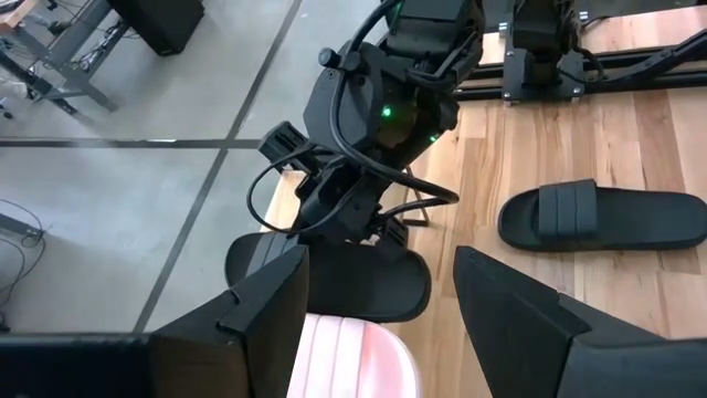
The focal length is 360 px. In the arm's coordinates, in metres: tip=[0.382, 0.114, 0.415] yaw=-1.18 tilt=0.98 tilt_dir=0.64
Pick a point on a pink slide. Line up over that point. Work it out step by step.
Pink slide: at (355, 363)
Going straight down, the gripper lands at: (484, 395)
Offset right in the picture ≈ -0.096 m
Offset up in the picture ≈ 0.013 m
Picture right, in the arm's axes = (cos(yaw), sin(yaw)) = (cos(-1.18), sin(-1.18)) = (0.381, -0.925)
Picture up, in the arm's axes = (-sin(yaw), cos(yaw)) = (0.925, 0.381)
Move = offset right × picture right + offset up × picture up = -0.096 × (0.381, -0.925) + 0.013 × (0.925, 0.381) = (-0.025, 0.094) m
New position = tip + move = (0.382, 0.114) + (-0.025, 0.094) = (0.357, 0.208) m
Distance to move = √((-0.025)² + 0.094²) = 0.097 m
Lined up before the move (within 0.02 m)? 0.097 ≥ 0.02, so no
